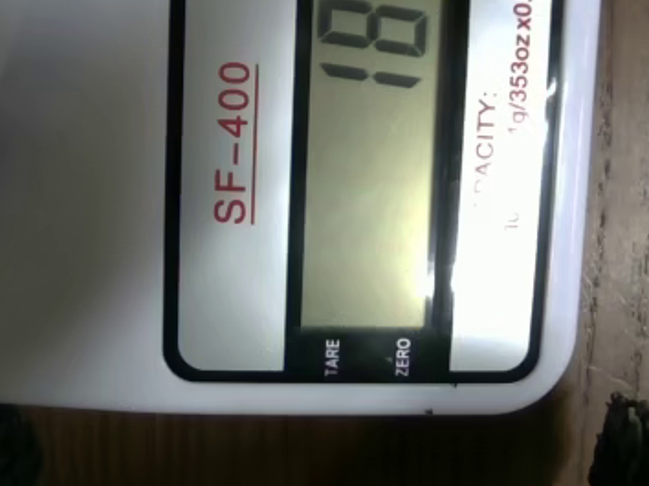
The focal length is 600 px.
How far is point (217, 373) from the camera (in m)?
0.088
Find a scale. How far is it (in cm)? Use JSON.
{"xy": [250, 219], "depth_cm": 8.7}
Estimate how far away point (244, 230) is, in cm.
8.7
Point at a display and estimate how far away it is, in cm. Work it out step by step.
Location: (367, 277)
Edges: (306, 145), (433, 150)
Span in pixels = √((433 − 306)² + (150 − 145)²) = 127 px
True span ≈ 1.9 cm
Depth = focal length × true span / span in pixels = 600 × 1.9 / 127 = 9.0 cm
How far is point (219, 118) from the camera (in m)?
0.086
